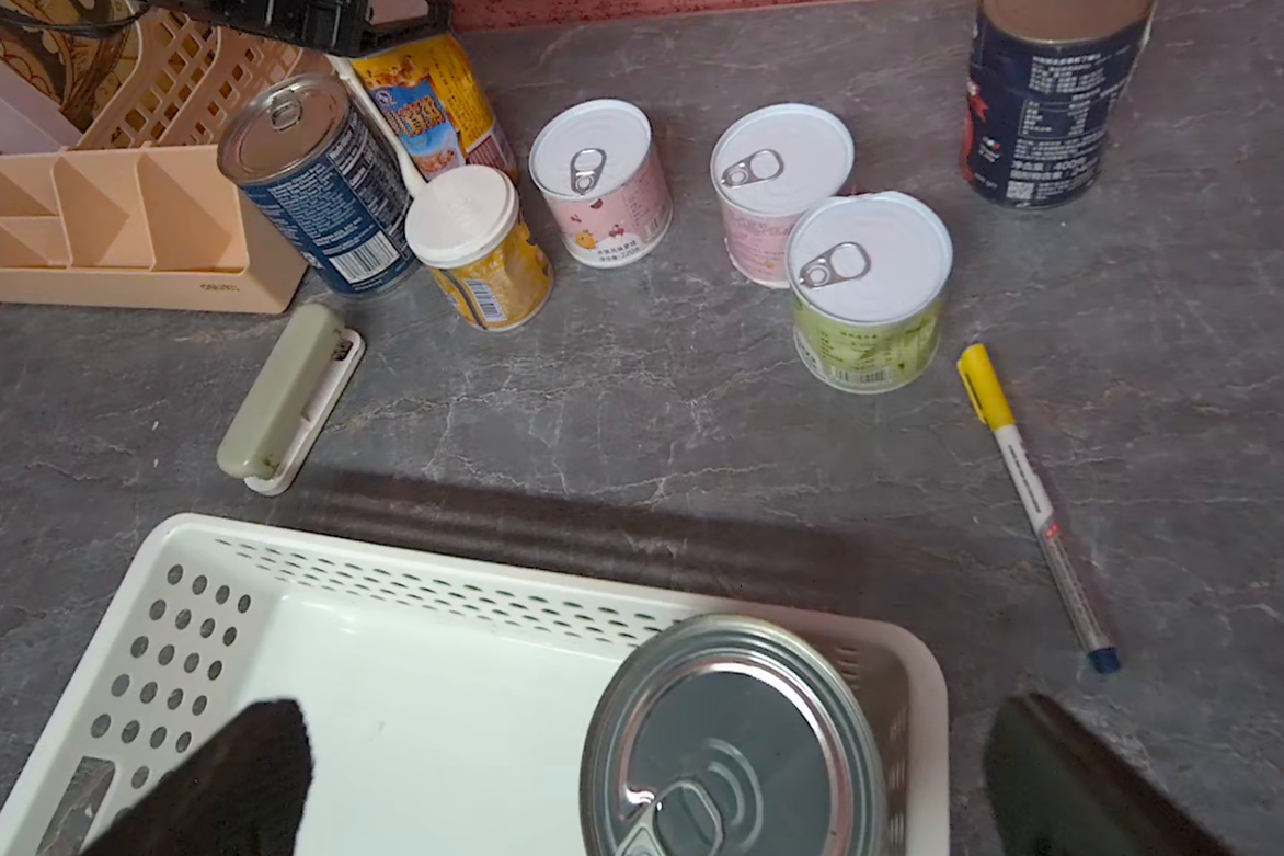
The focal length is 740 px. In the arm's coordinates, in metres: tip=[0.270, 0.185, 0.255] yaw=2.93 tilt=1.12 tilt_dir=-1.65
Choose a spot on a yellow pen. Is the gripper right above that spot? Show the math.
Yellow pen: pixel (1032, 494)
Going straight down, the gripper lands at: (772, 832)
Error right in the picture ≈ 0.114 m
Error up in the picture ≈ 0.122 m
Picture right, in the arm's axes = (cos(yaw), sin(yaw)) = (cos(2.93), sin(2.93)) = (-0.978, 0.210)
Picture up, in the arm's axes = (-sin(yaw), cos(yaw)) = (-0.210, -0.978)
Move = error right * picture right + error up * picture up = 0.114 * (-0.978, 0.210) + 0.122 * (-0.210, -0.978) = (-0.137, -0.095) m
Goal = tip + move = (0.270, 0.185) + (-0.137, -0.095) = (0.133, 0.090) m
Length of the move = sqrt((-0.137)^2 + (-0.095)^2) = 0.167 m
Lined up (within 0.02 m)? 0.167 >= 0.02, so no
